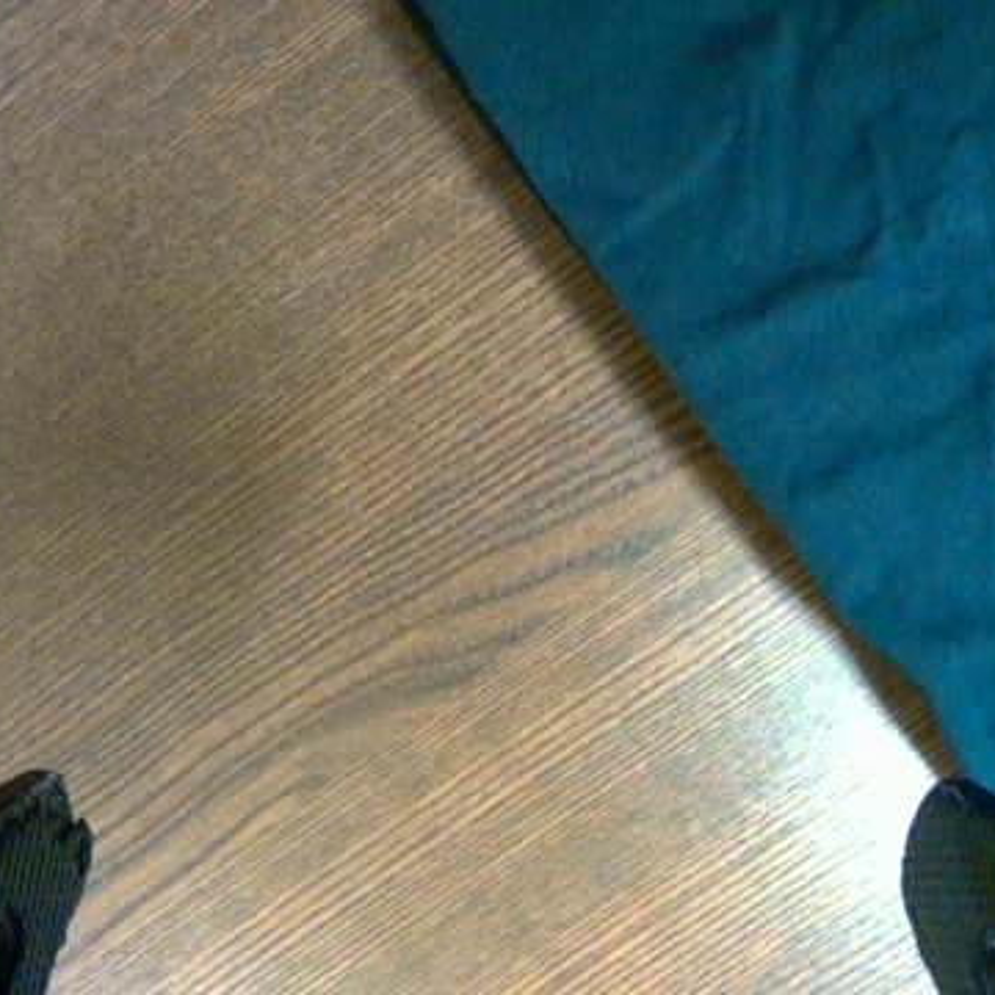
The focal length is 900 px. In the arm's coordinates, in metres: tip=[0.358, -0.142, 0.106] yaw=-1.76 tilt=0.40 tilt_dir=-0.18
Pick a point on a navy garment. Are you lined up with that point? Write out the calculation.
Navy garment: at (977, 233)
Going straight down, the gripper lands at: (496, 627)
Gap right in the picture: about 0.099 m
Gap up in the picture: about 0.087 m
Picture right, in the arm's axes = (cos(yaw), sin(yaw)) = (cos(-1.76), sin(-1.76)) = (-0.188, -0.982)
Picture up, in the arm's axes = (-sin(yaw), cos(yaw)) = (0.982, -0.188)
Move = gap right * picture right + gap up * picture up = 0.099 * (-0.188, -0.982) + 0.087 * (0.982, -0.188) = (0.067, -0.114) m
Target = tip + move = (0.358, -0.142) + (0.067, -0.114) = (0.425, -0.256) m
Distance to move = sqrt(0.067^2 + (-0.114)^2) = 0.132 m
Lined up (within 0.02 m)? 0.132 >= 0.02, so no
